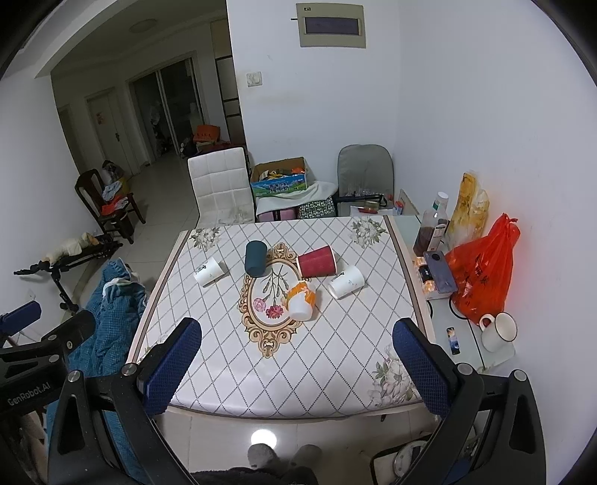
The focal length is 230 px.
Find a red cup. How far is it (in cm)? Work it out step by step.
Pixel: (316, 263)
Opposite edges: (298, 268), (334, 259)
Size in the image = √((334 - 298)² + (268 - 259)²) = 37 px
Actual size ≈ 11.5 cm
Distance = focal length × actual size / size in the image = 230 × 11.5 / 37 = 71.5 cm
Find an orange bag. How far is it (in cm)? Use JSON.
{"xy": [481, 265], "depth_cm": 50.3}
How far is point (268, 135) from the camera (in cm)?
142.7
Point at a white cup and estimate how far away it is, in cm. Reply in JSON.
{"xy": [210, 270], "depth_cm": 72.1}
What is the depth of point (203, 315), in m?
0.665
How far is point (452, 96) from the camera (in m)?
0.596
